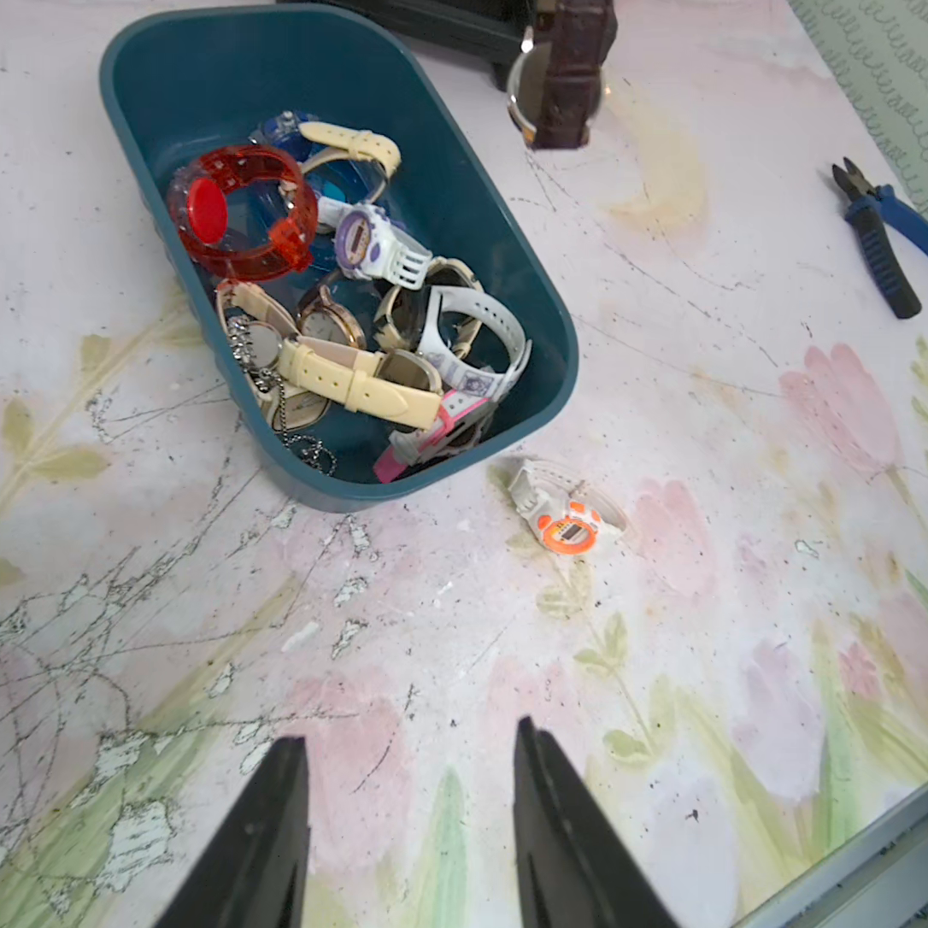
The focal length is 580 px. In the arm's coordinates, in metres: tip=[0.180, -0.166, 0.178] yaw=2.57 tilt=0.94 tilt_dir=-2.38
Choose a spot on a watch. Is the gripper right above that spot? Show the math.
Watch: pixel (353, 376)
Spot straight below the gripper: (289, 746)
Offset right in the picture ≈ 0.007 m
Offset up in the picture ≈ 0.131 m
Picture right, in the arm's axes = (cos(yaw), sin(yaw)) = (cos(2.57), sin(2.57)) = (-0.841, 0.541)
Picture up, in the arm's axes = (-sin(yaw), cos(yaw)) = (-0.541, -0.841)
Move = offset right × picture right + offset up × picture up = 0.007 × (-0.841, 0.541) + 0.131 × (-0.541, -0.841) = (-0.077, -0.106) m
Target = tip + move = (0.180, -0.166) + (-0.077, -0.106) = (0.103, -0.272) m
Distance to move = √((-0.077)² + (-0.106)²) = 0.131 m
Lined up (within 0.02 m)? 0.131 ≥ 0.02, so no
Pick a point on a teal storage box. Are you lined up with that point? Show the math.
Teal storage box: pixel (199, 73)
Spot straight below the gripper: (289, 746)
Offset right in the picture ≈ -0.077 m
Offset up in the picture ≈ 0.291 m
Picture right, in the arm's axes = (cos(yaw), sin(yaw)) = (cos(2.57), sin(2.57)) = (-0.841, 0.541)
Picture up, in the arm's axes = (-sin(yaw), cos(yaw)) = (-0.541, -0.841)
Move = offset right × picture right + offset up × picture up = -0.077 × (-0.841, 0.541) + 0.291 × (-0.541, -0.841) = (-0.093, -0.286) m
Target = tip + move = (0.180, -0.166) + (-0.093, -0.286) = (0.087, -0.452) m
Distance to move = √((-0.093)² + (-0.286)²) = 0.301 m
Lined up (within 0.02 m)? 0.301 ≥ 0.02, so no
